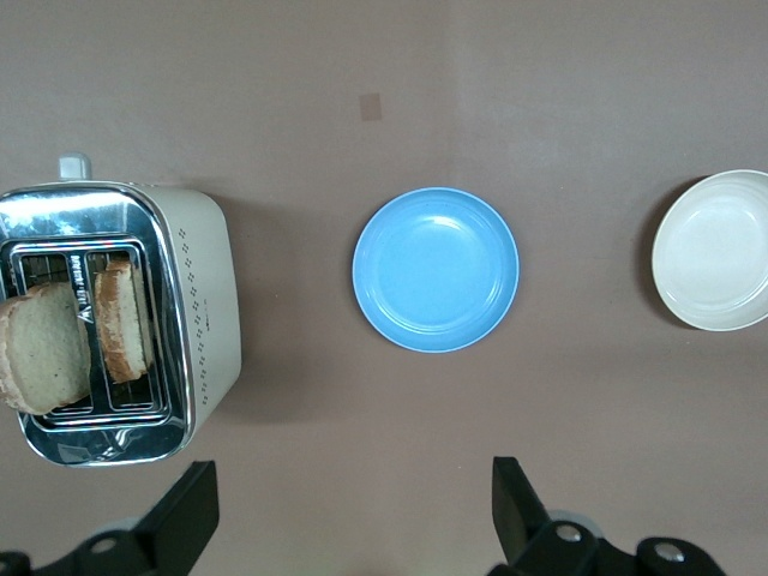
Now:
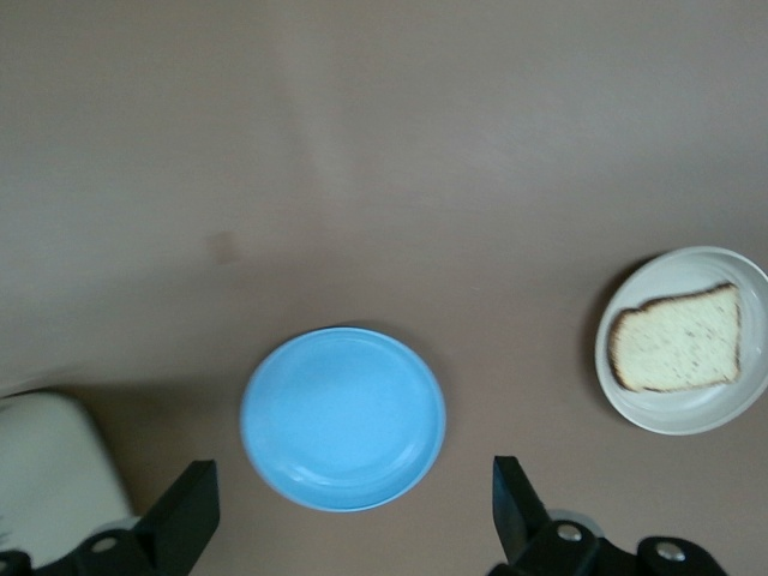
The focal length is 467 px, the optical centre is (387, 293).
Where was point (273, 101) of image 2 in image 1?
out of view
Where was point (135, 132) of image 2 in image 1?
out of view
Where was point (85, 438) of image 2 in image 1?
[225, 235]
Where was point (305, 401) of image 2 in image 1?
[405, 249]
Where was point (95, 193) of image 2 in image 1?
[279, 36]
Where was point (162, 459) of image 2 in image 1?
[272, 276]
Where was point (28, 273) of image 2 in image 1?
[207, 90]
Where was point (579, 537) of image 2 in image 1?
on the gripper
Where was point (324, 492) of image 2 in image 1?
[402, 332]
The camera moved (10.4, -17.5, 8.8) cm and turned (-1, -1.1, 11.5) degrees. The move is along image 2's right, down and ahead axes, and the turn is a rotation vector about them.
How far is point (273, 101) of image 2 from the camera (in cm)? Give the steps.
Same point in image 1: out of view, so can't triangulate
Estimated depth ≈ 42.1 cm
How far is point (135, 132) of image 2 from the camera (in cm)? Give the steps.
Same point in image 1: out of view, so can't triangulate
Estimated depth ≈ 41.9 cm
